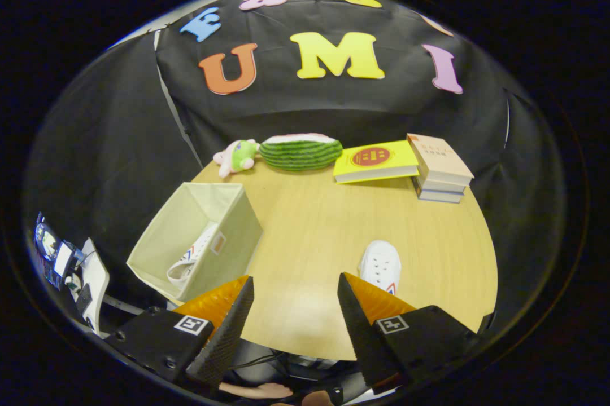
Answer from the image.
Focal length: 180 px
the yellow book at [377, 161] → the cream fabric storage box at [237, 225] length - 0.45 meters
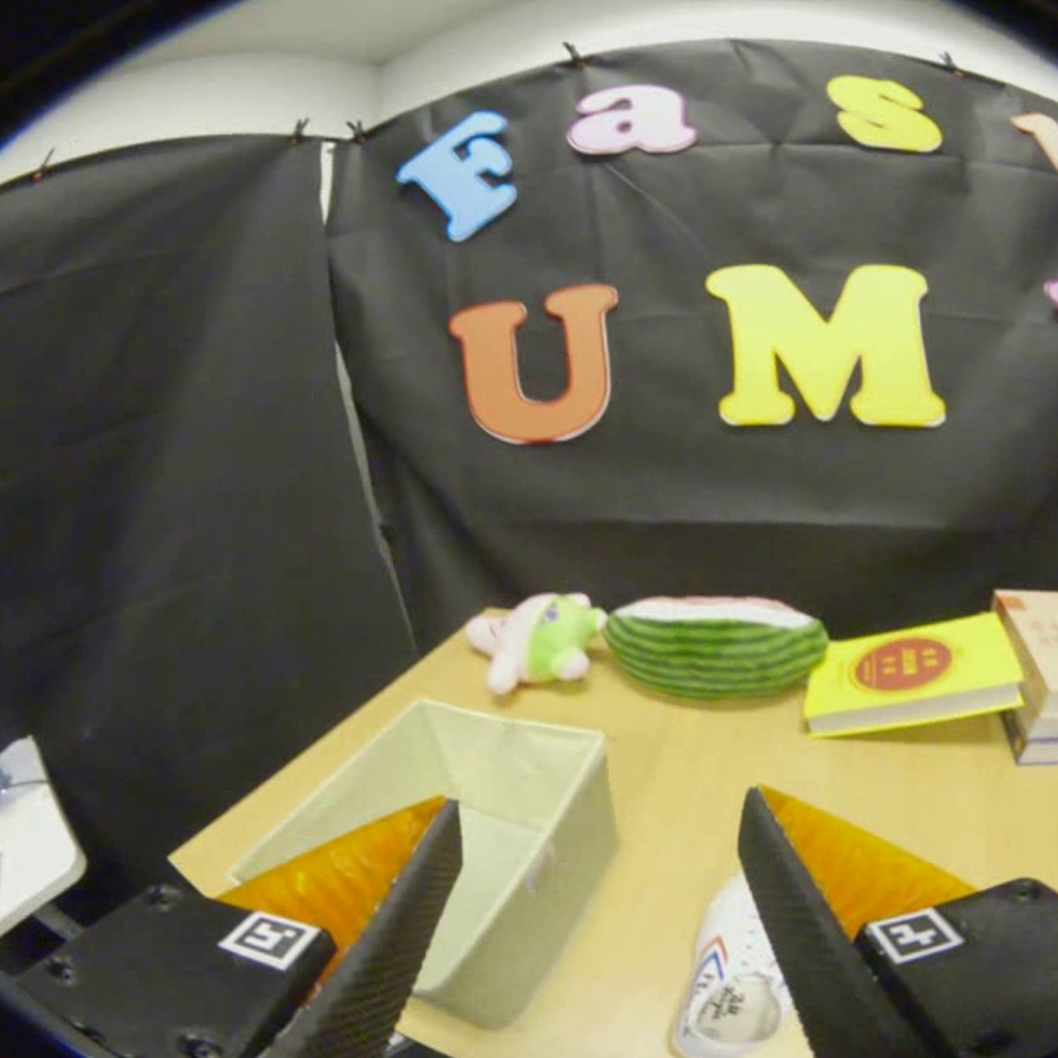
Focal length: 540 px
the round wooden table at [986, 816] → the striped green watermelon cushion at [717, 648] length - 0.41 meters
